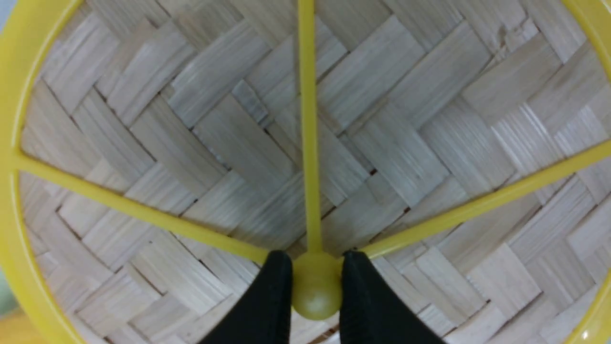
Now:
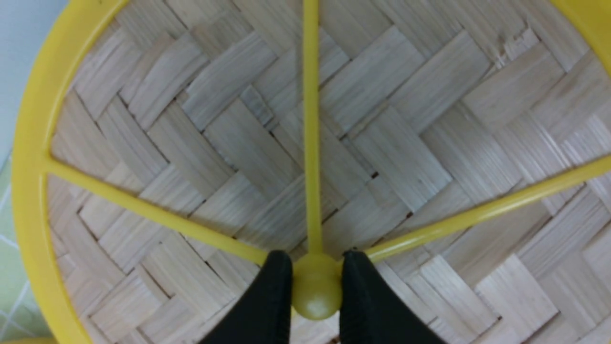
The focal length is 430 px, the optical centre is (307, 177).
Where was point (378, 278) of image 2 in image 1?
on the gripper
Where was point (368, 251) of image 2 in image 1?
moved
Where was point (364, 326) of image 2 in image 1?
on the gripper
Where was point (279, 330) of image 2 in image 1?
on the gripper
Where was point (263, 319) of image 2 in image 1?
on the gripper
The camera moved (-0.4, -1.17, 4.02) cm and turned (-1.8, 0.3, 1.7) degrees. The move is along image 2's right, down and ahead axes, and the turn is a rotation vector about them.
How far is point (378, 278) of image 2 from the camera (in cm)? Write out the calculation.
In image 1: it moves with the camera, so can't triangulate
Estimated depth ≈ 9.8 cm
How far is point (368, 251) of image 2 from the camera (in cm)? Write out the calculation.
In image 1: it moved, so can't triangulate
Estimated depth ≈ 12.4 cm
